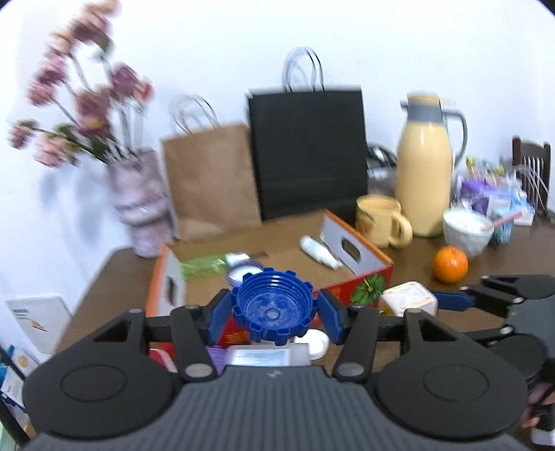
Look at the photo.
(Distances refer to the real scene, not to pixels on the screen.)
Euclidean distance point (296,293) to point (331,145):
18.0 inches
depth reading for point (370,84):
23.5 inches
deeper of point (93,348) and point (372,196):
point (372,196)
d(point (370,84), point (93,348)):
30.1 inches
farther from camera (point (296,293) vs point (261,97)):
point (261,97)
